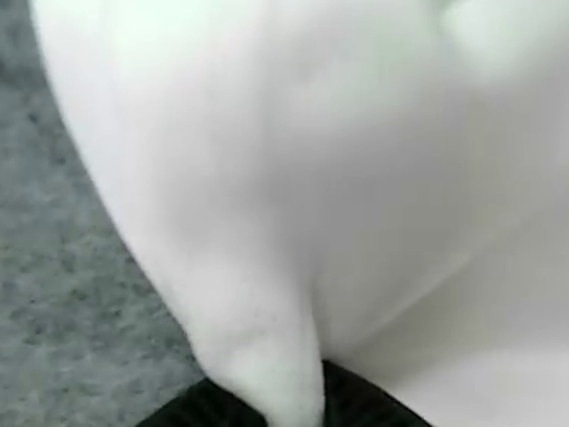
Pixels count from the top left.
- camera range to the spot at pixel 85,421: 12.1 cm
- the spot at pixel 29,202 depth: 9.5 cm
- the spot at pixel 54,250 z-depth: 10.0 cm
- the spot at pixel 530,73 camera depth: 8.8 cm
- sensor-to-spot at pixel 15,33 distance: 8.3 cm
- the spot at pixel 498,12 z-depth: 8.5 cm
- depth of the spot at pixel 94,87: 8.7 cm
